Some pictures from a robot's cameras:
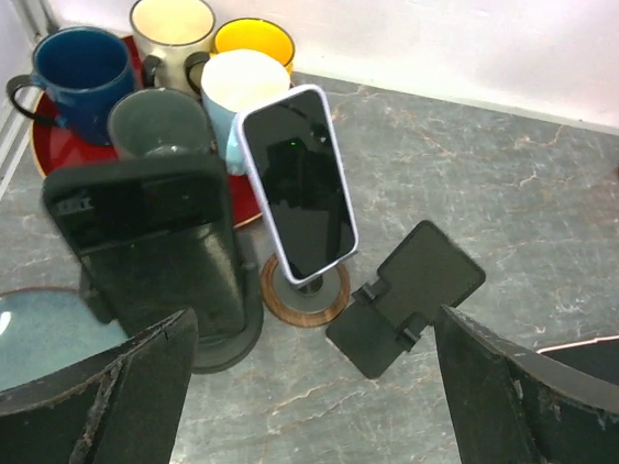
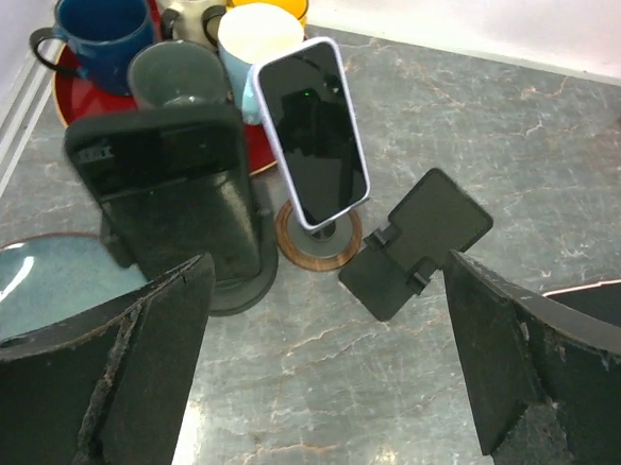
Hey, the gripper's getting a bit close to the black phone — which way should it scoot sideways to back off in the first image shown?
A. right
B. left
A
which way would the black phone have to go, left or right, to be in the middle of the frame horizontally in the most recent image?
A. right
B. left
A
